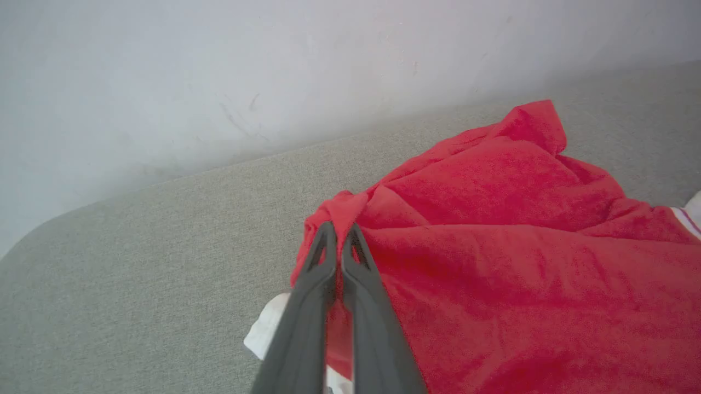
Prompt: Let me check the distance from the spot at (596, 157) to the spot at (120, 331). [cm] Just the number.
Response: 46.1

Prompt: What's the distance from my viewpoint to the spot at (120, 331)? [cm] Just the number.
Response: 20.0

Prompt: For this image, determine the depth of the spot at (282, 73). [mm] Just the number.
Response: 335

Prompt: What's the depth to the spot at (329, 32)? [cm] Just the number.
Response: 30.6

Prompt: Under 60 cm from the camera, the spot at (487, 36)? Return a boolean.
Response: True

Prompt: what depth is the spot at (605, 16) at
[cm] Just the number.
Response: 37.3

